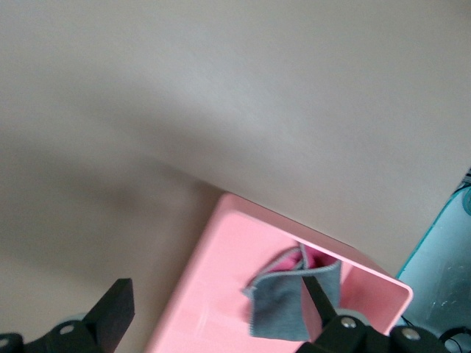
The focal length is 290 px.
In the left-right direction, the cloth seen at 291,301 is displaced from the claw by 9.2cm right.
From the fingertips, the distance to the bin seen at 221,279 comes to 25.9cm.
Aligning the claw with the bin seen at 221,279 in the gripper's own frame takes 1.0cm left and 11.3cm down.
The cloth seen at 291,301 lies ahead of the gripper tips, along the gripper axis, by 23.8cm.
